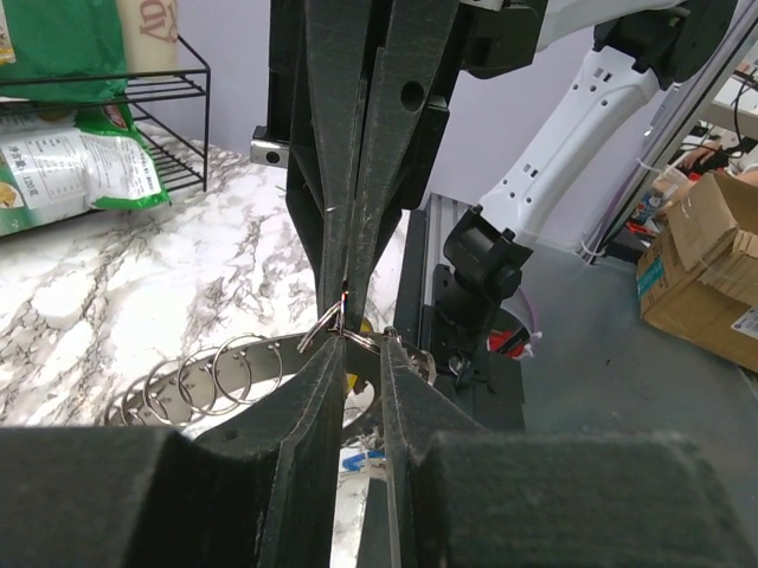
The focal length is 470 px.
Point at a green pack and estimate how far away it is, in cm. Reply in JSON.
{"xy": [69, 165], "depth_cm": 45.4}
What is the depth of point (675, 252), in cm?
70.0
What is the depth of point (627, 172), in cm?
74.2
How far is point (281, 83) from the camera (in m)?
0.179
